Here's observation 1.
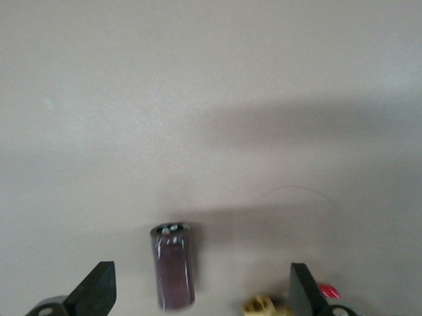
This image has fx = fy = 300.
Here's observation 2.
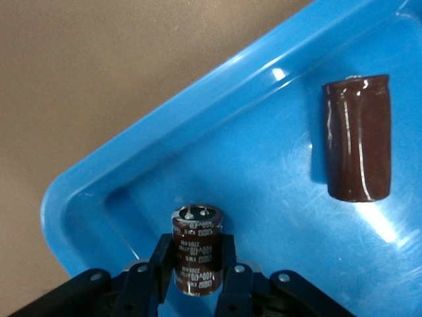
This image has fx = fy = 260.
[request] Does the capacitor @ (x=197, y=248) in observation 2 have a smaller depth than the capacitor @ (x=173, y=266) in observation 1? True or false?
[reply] True.
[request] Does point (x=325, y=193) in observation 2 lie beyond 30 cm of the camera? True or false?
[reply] False.
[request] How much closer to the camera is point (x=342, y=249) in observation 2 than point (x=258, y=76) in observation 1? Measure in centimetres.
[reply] 5.4
